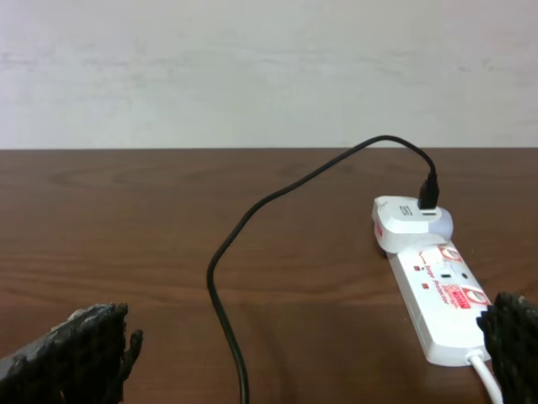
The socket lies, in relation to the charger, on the right side of it in the image.
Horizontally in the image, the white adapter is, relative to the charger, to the right.
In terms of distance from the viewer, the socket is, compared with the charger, closer.
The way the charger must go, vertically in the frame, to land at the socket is down.
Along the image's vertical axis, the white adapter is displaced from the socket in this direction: up.
